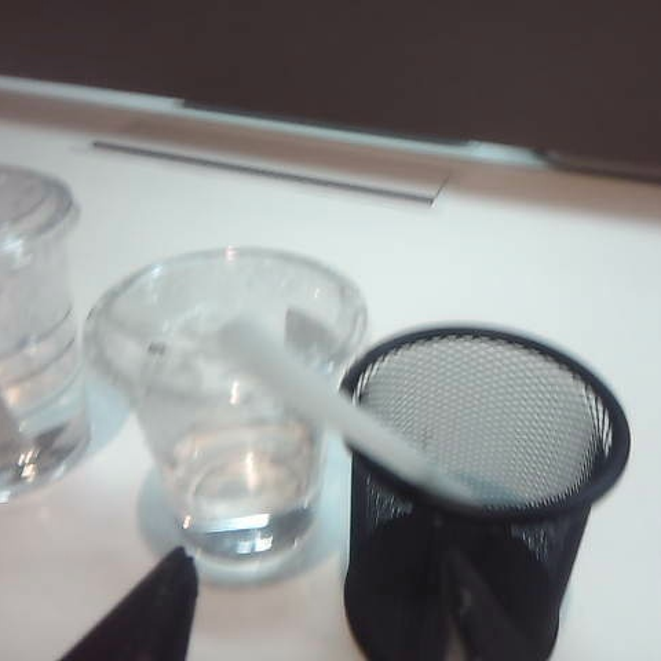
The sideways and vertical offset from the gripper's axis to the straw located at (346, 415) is 0.1 in to the left and 1.5 in down.
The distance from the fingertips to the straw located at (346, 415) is 3.6 in.
